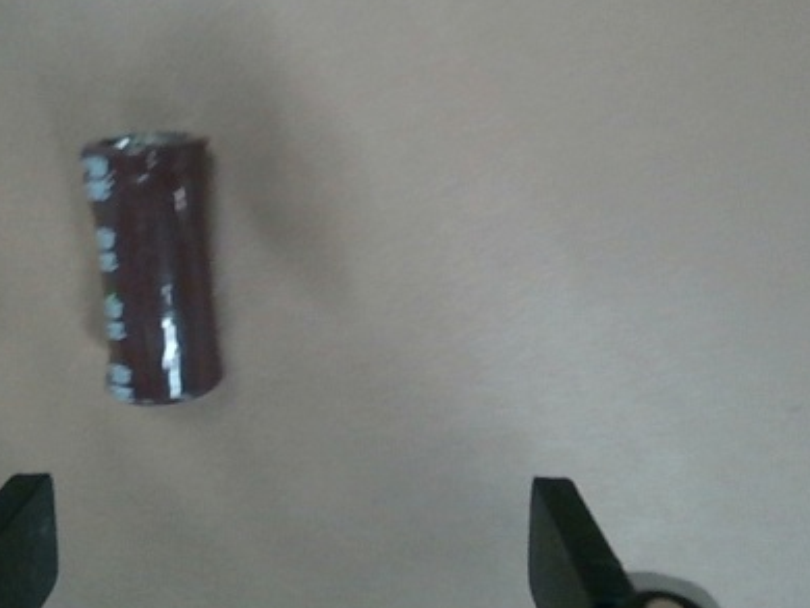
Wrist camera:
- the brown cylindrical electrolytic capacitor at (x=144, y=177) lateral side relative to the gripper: left
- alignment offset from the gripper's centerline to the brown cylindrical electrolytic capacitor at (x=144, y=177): left 3.4cm, then up 6.9cm
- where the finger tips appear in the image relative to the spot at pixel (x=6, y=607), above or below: above
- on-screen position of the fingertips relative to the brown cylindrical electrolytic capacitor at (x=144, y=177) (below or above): below
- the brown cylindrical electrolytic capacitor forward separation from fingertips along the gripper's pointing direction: 2.2cm
